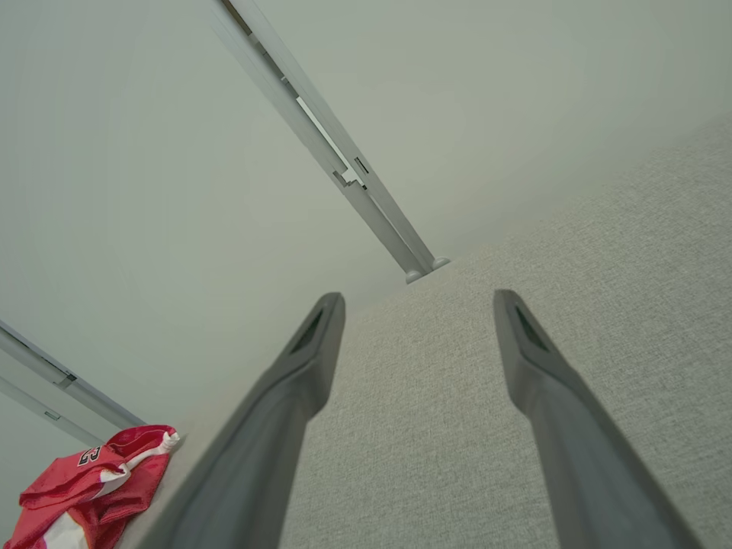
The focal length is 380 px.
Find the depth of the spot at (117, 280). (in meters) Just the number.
0.941
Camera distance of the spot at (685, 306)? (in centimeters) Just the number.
21.2
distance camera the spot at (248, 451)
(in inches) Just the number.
2.6
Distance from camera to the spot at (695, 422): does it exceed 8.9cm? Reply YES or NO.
YES
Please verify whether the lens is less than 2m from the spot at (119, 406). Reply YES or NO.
YES
